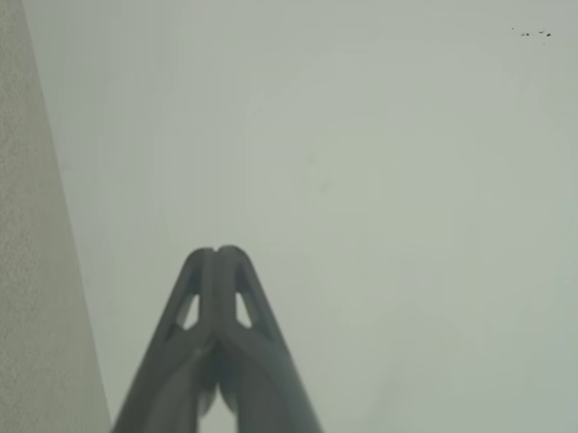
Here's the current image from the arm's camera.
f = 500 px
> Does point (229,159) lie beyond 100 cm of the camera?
no
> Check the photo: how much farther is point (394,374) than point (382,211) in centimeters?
17.1
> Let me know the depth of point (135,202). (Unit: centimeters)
66.7
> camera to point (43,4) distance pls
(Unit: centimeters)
51.9
